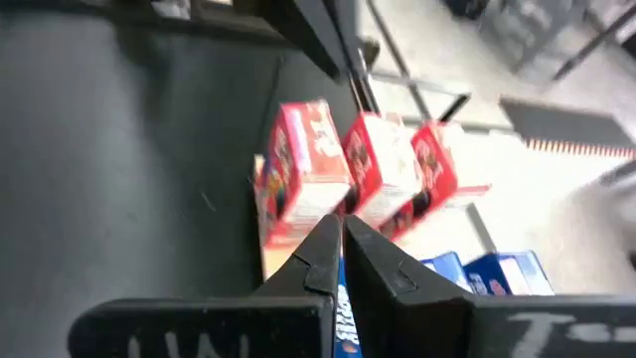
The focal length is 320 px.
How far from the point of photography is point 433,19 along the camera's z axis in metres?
3.02

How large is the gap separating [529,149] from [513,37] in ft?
5.52

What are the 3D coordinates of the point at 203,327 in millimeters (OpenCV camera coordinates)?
(-12, 16, 35)

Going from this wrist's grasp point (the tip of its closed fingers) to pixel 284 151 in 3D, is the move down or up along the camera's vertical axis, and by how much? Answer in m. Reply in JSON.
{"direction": "up", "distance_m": 0.038}

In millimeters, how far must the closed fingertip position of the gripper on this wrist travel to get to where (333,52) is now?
74

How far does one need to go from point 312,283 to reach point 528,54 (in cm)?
382.5

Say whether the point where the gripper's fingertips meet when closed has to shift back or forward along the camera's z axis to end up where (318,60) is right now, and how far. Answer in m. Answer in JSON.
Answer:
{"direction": "forward", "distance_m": 0.033}

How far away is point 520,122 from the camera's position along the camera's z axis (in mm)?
2403

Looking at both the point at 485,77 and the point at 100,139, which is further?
the point at 485,77

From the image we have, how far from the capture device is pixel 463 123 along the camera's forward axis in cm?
215.9

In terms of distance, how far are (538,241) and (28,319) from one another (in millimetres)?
2089

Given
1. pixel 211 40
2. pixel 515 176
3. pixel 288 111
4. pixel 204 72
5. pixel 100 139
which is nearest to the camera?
pixel 288 111

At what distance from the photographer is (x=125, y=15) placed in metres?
0.48

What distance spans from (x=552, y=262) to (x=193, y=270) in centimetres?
196.5

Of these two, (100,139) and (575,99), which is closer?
(100,139)

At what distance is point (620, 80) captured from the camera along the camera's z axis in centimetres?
363.8

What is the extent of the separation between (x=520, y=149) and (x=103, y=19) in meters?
2.45

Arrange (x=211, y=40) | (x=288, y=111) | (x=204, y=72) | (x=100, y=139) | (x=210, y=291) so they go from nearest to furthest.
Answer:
(x=288, y=111)
(x=210, y=291)
(x=100, y=139)
(x=204, y=72)
(x=211, y=40)

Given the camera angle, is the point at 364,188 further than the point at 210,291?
No

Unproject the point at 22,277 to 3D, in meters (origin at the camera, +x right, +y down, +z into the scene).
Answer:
(-0.253, 0.087, 0.276)

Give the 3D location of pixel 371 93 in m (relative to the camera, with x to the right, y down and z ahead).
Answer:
(0.096, -0.146, 0.567)

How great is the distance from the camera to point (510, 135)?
2.27 metres

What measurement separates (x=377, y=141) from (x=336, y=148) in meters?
0.04

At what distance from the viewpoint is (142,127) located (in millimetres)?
396

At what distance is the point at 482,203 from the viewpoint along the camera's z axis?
1780mm

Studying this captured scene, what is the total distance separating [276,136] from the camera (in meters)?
0.27

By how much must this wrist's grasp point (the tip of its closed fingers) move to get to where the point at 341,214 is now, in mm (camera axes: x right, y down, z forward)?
(13, 16, 196)
